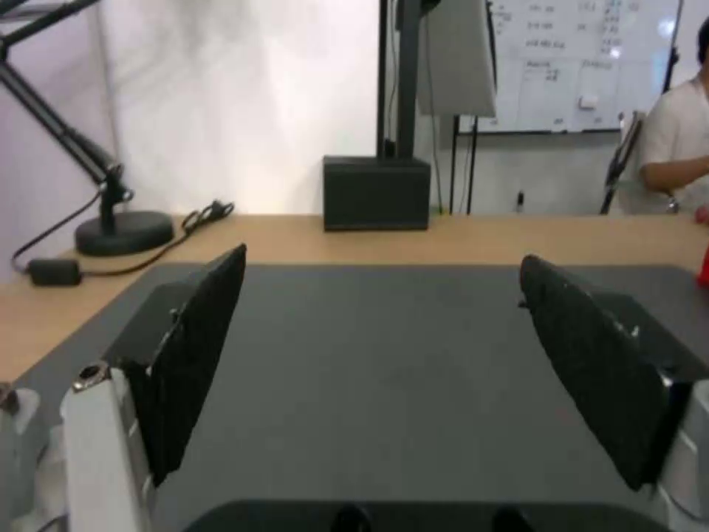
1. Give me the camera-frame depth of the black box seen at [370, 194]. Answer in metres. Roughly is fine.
It's 0.66 m away.
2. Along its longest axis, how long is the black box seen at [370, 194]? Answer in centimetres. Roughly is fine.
20 cm.
